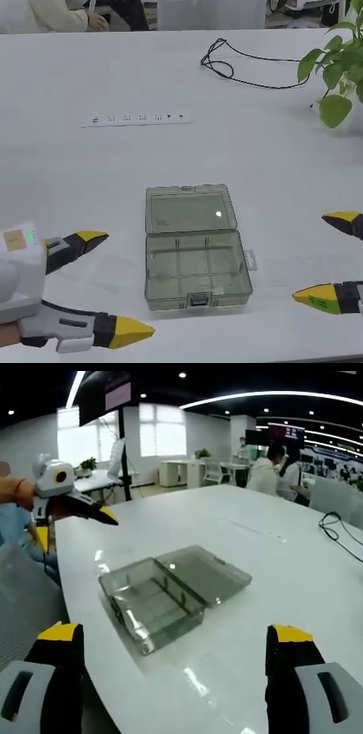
Query: What's the camera depth reading for the box at (158, 598), in meters? Reply in plain English.
Result: From where the picture was taken, the box at (158, 598) is about 0.32 meters away.
Query: Which is nearer to the camera, would you say: the surface at (189, 659) or the surface at (235, 394)? Reply in plain English.
Result: Checking the surface at (189, 659) against the surface at (235, 394), the one with less depth is the surface at (189, 659).
Query: What's the distance to the surface at (133, 414) from the camera position, in meters? Reply in plain English.
Result: As far as I can tell, the surface at (133, 414) is 4.04 meters from the camera.
Query: Which has more distance from the camera: the surface at (317, 642) or the surface at (131, 442)? Reply in plain English.
Result: Seen from the camera, of the surface at (131, 442) and the surface at (317, 642) the further one is the surface at (131, 442).
Query: From the camera's point of view, how much farther is the surface at (158, 461) than the surface at (109, 416), in meters? Reply in plain English.
Result: Along the viewing axis, the surface at (158, 461) lies beyond the surface at (109, 416) by 1.32 meters.
Query: For the log: distance between the surface at (235, 394) and the box at (158, 598), in meters? Reply in plain English.
Result: The distance from the surface at (235, 394) to the box at (158, 598) is 5.21 meters.
